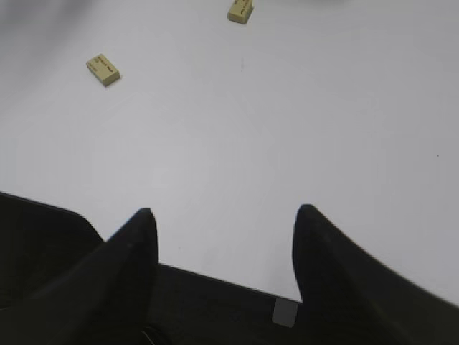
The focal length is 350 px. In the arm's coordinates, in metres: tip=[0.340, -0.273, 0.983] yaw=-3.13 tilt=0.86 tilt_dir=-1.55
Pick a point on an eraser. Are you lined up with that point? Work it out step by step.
Eraser: at (102, 68)
Spot straight below the gripper: (226, 289)
Gap right in the image ≈ -0.129 m
Gap up in the image ≈ 0.223 m
Image right, in the arm's axes = (cos(yaw), sin(yaw)) = (cos(-3.13), sin(-3.13)) = (-1.000, -0.012)
Image up, in the arm's axes = (-sin(yaw), cos(yaw)) = (0.012, -1.000)
Move = gap right × image right + gap up × image up = -0.129 × (-1.000, -0.012) + 0.223 × (0.012, -1.000) = (0.132, -0.221) m
Target = tip + move = (0.340, -0.273) + (0.132, -0.221) = (0.472, -0.494) m
Length of the move = √(0.132² + (-0.221)²) = 0.257 m
Lined up (within 0.02 m)? 0.257 ≥ 0.02, so no
